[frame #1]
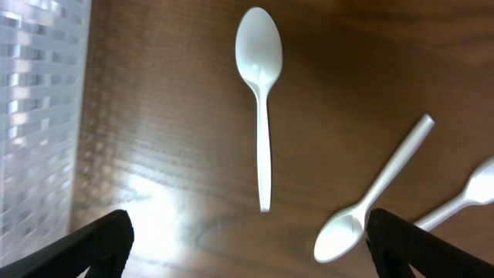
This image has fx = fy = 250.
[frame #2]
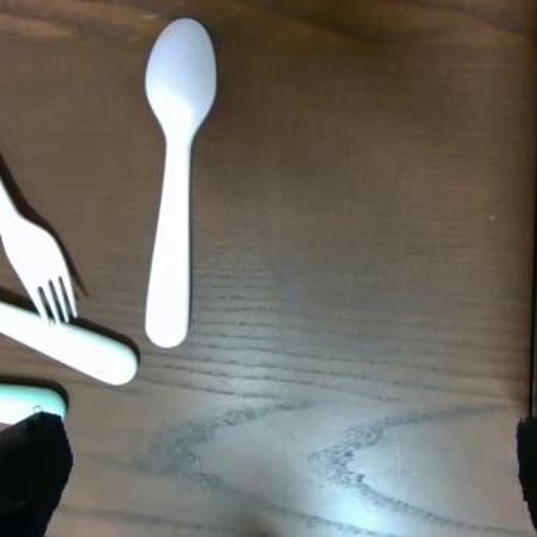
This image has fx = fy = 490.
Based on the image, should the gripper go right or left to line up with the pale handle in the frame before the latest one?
Right.
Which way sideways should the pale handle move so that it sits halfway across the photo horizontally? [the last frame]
Right.
